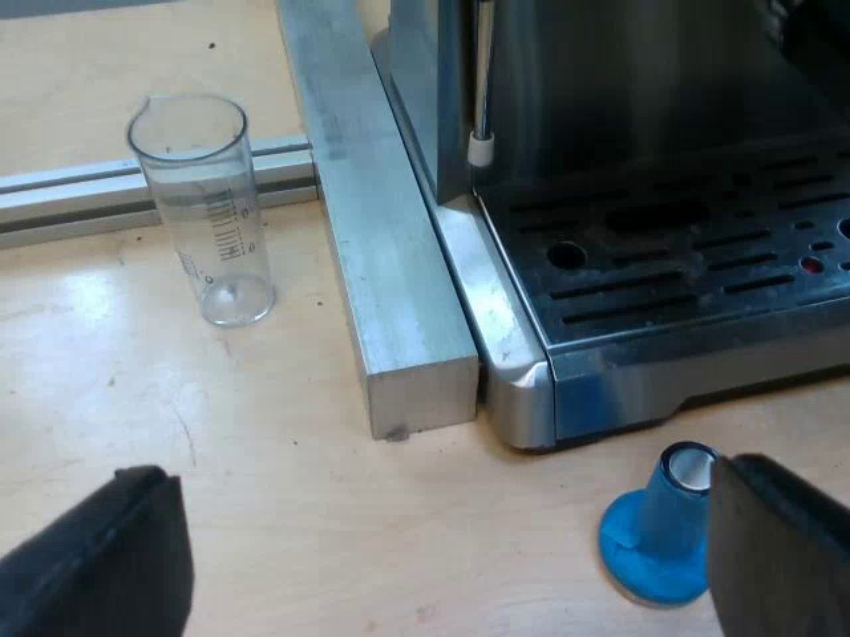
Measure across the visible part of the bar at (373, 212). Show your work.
Actual size ≈ 5.0 cm
Endpoints: (329, 222), (423, 201)
Size in pixels = sqrt((423 - 329)^2 + (222 - 201)^2) = 96 px
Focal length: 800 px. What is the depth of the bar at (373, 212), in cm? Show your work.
Distance = focal length * actual size / size in pixels = 800 * 5.0 / 96 = 41.7 cm
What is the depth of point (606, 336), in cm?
35.5
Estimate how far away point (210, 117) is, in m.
0.39
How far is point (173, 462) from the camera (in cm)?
37.8
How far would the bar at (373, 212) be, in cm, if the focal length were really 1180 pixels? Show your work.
Distance = focal length * actual size / size in pixels = 1180 * 5.0 / 96 = 61.5 cm
